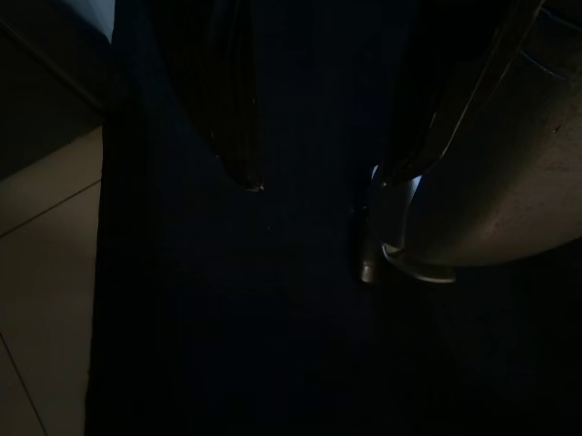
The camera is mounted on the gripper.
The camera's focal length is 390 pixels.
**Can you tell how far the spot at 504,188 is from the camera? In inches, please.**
5.7 inches

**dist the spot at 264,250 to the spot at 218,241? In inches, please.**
2.9 inches

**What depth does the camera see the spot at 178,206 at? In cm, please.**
61.7 centimeters

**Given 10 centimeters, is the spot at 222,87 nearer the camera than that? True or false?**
True

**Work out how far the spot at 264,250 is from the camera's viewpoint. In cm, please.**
58.6 centimeters

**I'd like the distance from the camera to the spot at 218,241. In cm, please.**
59.6 centimeters

